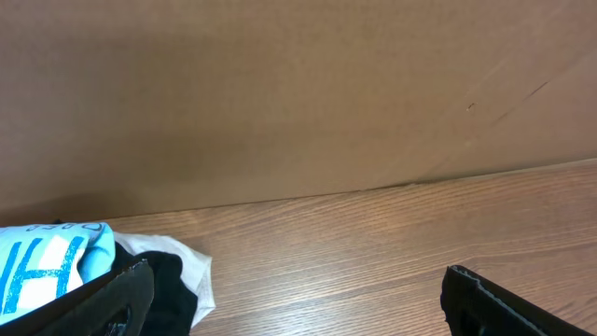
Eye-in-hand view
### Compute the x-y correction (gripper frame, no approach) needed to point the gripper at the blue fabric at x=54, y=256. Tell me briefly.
It's 191 millimeters to the left and 92 millimeters down.

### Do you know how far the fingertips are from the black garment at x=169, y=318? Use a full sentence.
The separation between the fingertips and the black garment at x=169, y=318 measures 288 millimeters.

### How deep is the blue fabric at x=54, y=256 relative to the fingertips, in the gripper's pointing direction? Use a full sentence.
The fingertips would draw even with the blue fabric at x=54, y=256 after a forward move of 109 millimeters.

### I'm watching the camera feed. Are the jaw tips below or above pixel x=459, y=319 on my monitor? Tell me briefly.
The jaw tips appear above pixel x=459, y=319 in the picture.

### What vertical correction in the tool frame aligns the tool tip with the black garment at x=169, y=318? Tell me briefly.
Move the gripper 209 millimeters down.

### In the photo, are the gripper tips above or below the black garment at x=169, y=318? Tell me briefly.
In the photo, the gripper tips are above the black garment at x=169, y=318.

